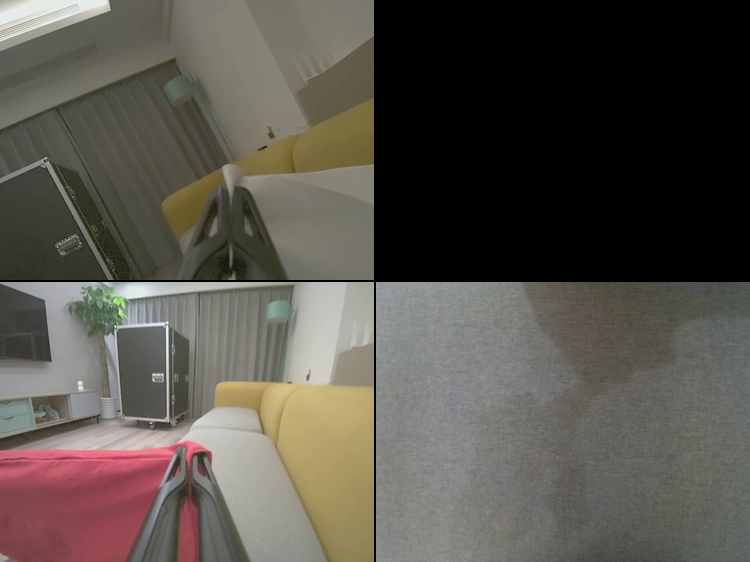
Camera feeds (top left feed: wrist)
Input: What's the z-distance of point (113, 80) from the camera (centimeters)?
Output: 355.5 centimeters.
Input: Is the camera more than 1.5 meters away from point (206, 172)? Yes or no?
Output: Yes.
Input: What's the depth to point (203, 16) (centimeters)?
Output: 243.3 centimeters.
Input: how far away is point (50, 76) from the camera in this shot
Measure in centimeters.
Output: 346.7 centimeters.
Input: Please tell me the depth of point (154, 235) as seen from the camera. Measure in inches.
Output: 129.1 inches.
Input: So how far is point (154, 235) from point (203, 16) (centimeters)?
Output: 218.0 centimeters.
